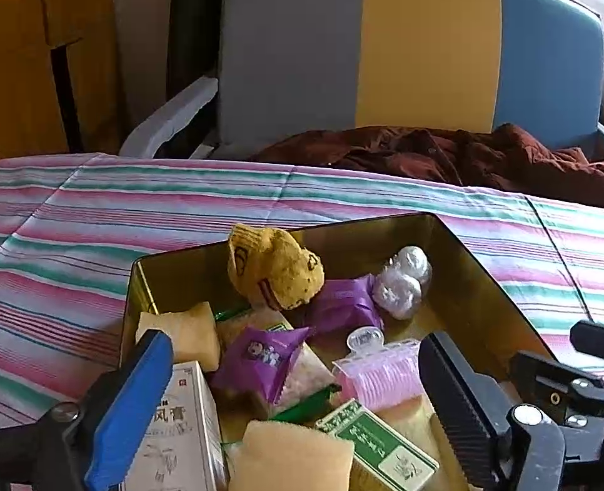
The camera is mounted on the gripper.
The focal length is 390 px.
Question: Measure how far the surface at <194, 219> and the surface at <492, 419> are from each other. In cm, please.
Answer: 39.8cm

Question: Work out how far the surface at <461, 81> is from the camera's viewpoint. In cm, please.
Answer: 87.1cm

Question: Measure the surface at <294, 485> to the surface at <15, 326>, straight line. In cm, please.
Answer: 30.8cm

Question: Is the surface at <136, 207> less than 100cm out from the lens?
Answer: yes

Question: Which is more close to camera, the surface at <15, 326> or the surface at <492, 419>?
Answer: the surface at <492, 419>

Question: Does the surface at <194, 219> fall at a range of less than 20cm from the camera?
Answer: no

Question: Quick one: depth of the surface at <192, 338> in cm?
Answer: 23.9cm

